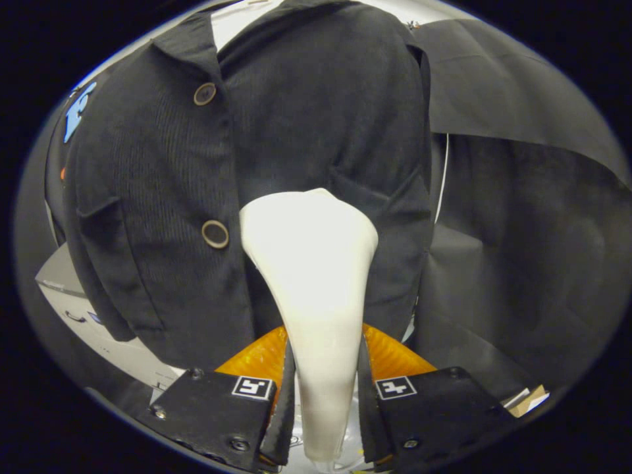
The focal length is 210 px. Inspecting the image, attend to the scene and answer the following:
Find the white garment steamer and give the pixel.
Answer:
(314, 276)

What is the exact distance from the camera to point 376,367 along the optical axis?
0.084 meters

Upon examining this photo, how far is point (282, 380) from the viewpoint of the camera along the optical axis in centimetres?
7.5

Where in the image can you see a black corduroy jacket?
[179, 198]

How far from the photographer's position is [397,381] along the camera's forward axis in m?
0.063

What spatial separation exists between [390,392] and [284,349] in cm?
6.6

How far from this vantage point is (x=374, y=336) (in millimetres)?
114

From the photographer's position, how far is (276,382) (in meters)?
0.075

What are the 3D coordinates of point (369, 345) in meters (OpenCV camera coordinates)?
(0.030, 0.072, 0.104)

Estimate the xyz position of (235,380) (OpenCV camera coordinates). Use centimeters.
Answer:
(-3.7, 7.1, 6.6)

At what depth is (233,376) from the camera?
0.068 m

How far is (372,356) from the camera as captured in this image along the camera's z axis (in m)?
0.094

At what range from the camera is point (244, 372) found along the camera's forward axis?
7.8cm
